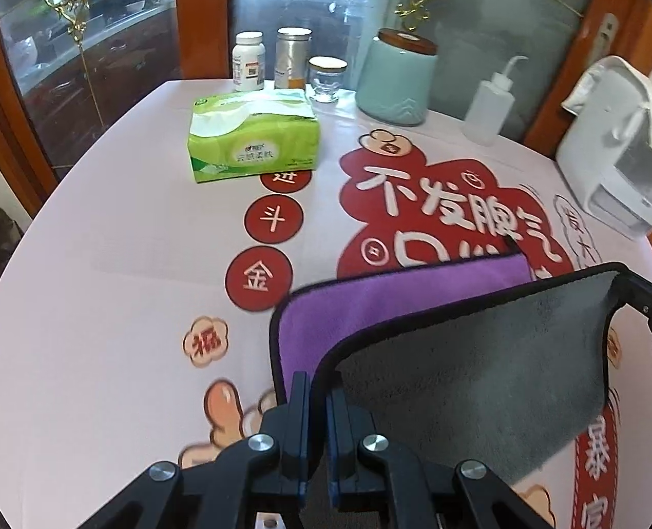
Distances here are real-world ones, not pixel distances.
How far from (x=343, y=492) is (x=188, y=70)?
2.122 feet

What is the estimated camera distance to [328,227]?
0.300 m

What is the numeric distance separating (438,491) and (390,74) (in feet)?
1.502

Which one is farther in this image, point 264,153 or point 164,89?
point 164,89

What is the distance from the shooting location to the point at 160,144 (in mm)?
355

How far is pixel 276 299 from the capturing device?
0.250m

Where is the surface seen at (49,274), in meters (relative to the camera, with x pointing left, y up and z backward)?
(0.279, 0.000, -0.230)

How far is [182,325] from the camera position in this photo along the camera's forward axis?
0.225m

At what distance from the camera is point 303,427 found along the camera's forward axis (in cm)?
8.2

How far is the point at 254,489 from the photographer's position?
59 mm

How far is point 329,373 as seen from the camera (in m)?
0.111

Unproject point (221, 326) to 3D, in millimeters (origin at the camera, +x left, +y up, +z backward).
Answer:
(80, -46, -230)

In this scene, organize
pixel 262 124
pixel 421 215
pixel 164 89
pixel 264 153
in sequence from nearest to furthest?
pixel 262 124 → pixel 264 153 → pixel 421 215 → pixel 164 89

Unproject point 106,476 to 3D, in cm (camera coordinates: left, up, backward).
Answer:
(15.8, -14.8, -14.7)

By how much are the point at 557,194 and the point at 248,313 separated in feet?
1.748

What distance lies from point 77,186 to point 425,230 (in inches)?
16.60

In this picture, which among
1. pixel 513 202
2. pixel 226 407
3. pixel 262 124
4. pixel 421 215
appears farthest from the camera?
pixel 513 202

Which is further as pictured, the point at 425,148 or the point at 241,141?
the point at 425,148

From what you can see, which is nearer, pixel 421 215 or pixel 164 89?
pixel 421 215

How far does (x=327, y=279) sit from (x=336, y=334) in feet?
0.171

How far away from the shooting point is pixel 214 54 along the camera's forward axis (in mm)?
451

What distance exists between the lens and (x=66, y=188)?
0.982 feet
